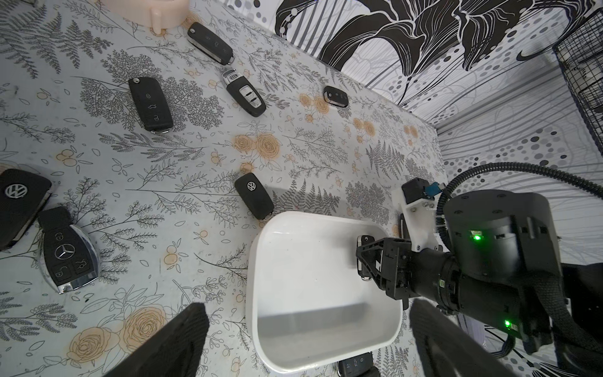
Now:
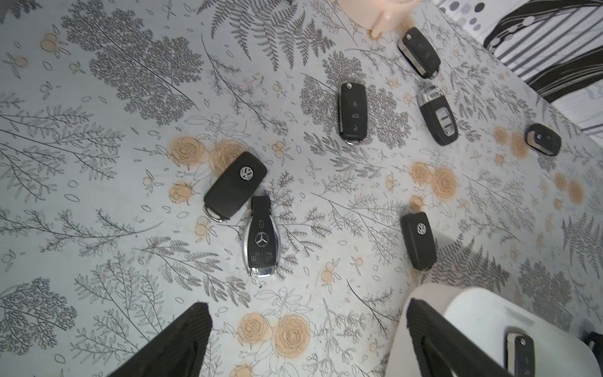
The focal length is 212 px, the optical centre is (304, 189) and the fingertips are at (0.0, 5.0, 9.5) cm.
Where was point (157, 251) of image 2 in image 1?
out of view
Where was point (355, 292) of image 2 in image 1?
[207, 261]
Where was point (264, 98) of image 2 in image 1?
[26, 109]
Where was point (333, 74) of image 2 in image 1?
[120, 73]
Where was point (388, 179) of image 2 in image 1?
[212, 155]
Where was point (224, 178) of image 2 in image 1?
out of view
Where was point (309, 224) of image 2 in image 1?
[133, 219]
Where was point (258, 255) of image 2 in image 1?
[65, 268]
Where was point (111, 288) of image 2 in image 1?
out of view
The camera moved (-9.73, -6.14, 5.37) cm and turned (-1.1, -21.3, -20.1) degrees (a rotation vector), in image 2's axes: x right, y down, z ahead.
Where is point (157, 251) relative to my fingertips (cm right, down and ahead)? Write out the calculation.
Same point in image 1: out of view, so can't triangulate
Depth ≈ 19.6 cm
Right of the camera ≈ -13.7 cm
Down from the camera ≈ 5.3 cm
Offset = (right, down, depth) - fingertips = (-13.7, 5.3, 19.6) - (0.0, 5.0, 9.5) = (-13.7, 0.3, 10.1) cm
Between the fingers? no
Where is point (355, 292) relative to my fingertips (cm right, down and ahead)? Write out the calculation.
Same point in image 1: (207, 261)
Lens distortion: small
With the camera's turn undone = (207, 261) rotated by (1.1, 21.3, 20.1) degrees = (275, 229)
Parallax in x = 275 - 355 = -80 px
Pixels from centre = 275 - 304 = -29 px
Depth = (focal length · move right - pixels from centre · move ahead) / parallax = (212 · (-9.73) - (-29) · 5.37) / (-80) = (-2062.76 - (-155.73)) / (-80) = -1907.03 / (-80) = 23.8 cm
Right of the camera ≈ 5.7 cm
Down from the camera ≈ 10.8 cm
Offset = (right, down, depth) - fingertips = (5.7, 10.8, 23.8) - (0.0, 5.0, 9.5) = (5.7, 5.8, 14.3) cm
Between the fingers? no
